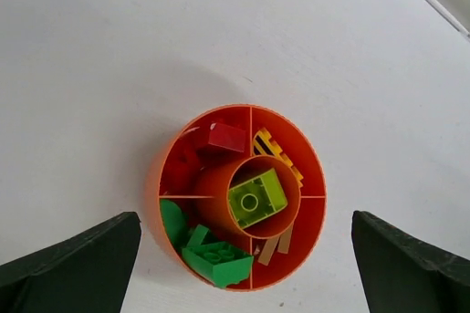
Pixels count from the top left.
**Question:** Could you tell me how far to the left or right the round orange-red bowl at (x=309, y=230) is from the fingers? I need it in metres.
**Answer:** right by 0.053 metres

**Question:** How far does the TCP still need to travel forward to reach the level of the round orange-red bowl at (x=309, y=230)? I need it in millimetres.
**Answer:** 83 millimetres

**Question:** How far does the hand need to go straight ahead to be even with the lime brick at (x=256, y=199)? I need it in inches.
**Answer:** 2.9 inches

